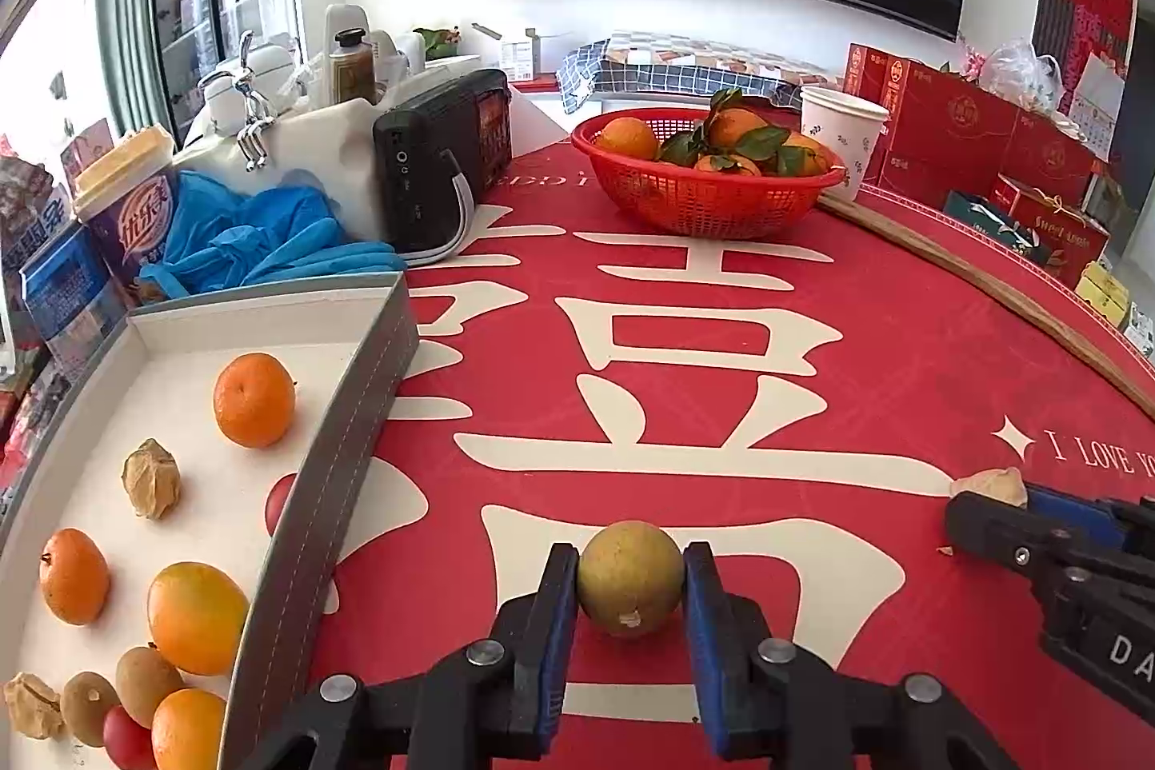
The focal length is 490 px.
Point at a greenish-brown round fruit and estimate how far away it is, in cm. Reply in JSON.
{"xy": [633, 566], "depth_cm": 10.4}
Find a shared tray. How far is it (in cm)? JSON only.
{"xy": [349, 321], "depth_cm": 18.8}
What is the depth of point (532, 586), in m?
0.13
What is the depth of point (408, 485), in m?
0.15
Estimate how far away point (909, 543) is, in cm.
14.2
